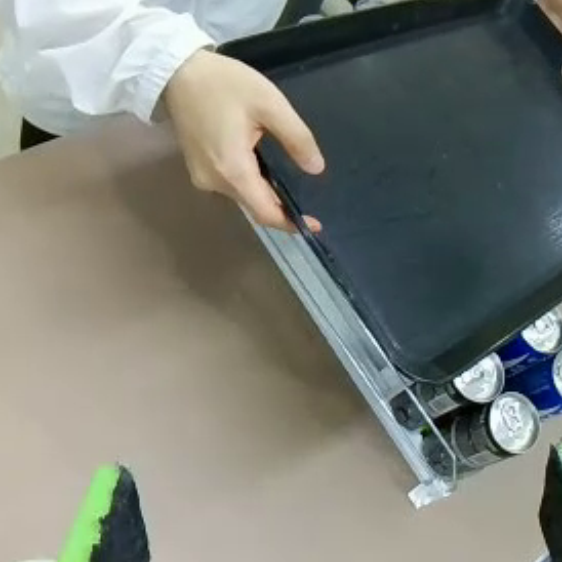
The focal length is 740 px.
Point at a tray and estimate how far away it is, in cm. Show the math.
Position in the image: (452, 173)
Endpoints: (356, 13), (559, 302)
Apparent size = sqrt((559 - 356)**2 + (302 - 13)**2) = 353 px
Real size ~ 29.8 cm
Depth = focal length * real size / apparent size = 740 * 29.8 / 353 = 62.5 cm
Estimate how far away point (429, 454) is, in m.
0.661
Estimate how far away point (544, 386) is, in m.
0.604
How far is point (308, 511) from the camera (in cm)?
62.4
